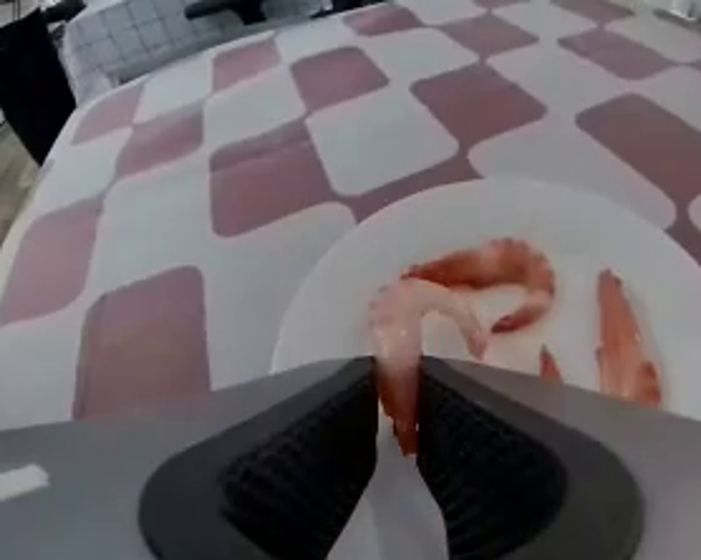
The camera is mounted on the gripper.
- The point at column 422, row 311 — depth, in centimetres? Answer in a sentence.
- The range from the camera to the point at column 422, row 311 is 12.4 centimetres.
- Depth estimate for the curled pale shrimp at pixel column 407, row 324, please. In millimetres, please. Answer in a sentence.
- The depth of the curled pale shrimp at pixel column 407, row 324 is 120 millimetres.
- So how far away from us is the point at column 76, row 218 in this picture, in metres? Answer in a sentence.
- The point at column 76, row 218 sits 0.218 metres from the camera.
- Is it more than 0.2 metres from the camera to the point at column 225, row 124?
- Yes.
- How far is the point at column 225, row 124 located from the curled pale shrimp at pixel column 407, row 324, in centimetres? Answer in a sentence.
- The 3D distance between the point at column 225, row 124 and the curled pale shrimp at pixel column 407, row 324 comes to 20.3 centimetres.
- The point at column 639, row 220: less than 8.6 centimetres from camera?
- No.
